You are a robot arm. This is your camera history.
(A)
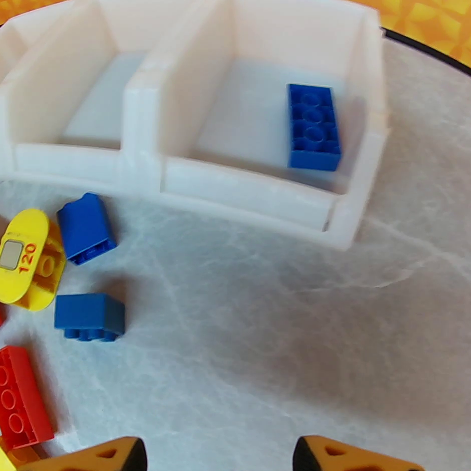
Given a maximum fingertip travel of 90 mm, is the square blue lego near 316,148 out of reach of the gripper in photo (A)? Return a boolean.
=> True
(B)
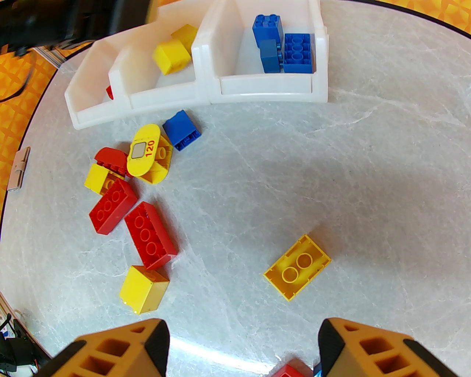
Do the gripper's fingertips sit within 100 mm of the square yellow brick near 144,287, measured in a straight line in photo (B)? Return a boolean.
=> False
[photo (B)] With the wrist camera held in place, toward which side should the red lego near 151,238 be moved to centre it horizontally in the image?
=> Right.
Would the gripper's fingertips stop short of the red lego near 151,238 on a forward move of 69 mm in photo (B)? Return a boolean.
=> True
